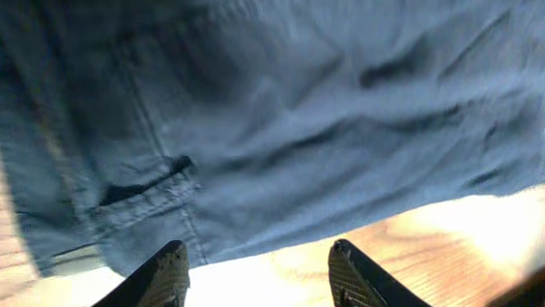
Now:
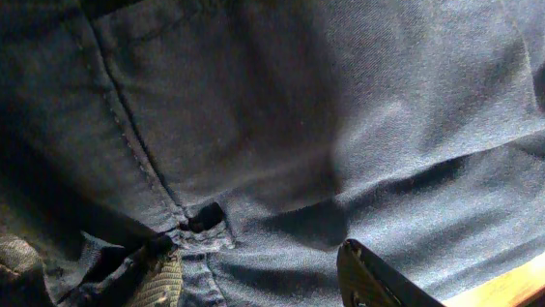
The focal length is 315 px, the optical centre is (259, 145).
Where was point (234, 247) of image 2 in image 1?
[197, 189]
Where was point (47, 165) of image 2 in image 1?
[93, 131]
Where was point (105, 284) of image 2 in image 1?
[119, 207]
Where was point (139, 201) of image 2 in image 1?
[139, 154]
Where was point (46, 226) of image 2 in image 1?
[90, 164]
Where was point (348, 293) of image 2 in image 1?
on the gripper
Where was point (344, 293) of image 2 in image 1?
on the gripper
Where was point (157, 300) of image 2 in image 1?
on the gripper
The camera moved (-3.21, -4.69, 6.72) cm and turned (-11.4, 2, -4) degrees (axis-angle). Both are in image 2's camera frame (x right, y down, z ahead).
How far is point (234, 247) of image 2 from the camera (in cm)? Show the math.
Match in image 1: (197, 189)
Lens distortion: small
With the camera's turn undone = (197, 189) rotated by (11.4, -2, 4) degrees = (185, 121)
Shift in y = 121 - 247 = -126 px
Pixels from centre = 121 - 145 = -24 px
Depth = (focal length × move down - pixels from centre × move ahead) / shift = (315 × (-4.69) - (-24) × 6.72) / (-126) = (-1477.35 - (-161.28)) / (-126) = -1316.07 / (-126) = 10.4 cm
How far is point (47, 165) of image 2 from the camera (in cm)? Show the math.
Match in image 1: (93, 131)
Lens distortion: small
With the camera's turn undone = (93, 131) rotated by (11.4, -2, 4) degrees = (76, 53)
Shift in y = 53 - 165 = -112 px
Pixels from centre = 53 - 145 = -92 px
Depth = (focal length × move down - pixels from centre × move ahead) / shift = (315 × (-4.69) - (-92) × 6.72) / (-112) = (-1477.35 - (-618.24)) / (-112) = -859.11 / (-112) = 7.7 cm
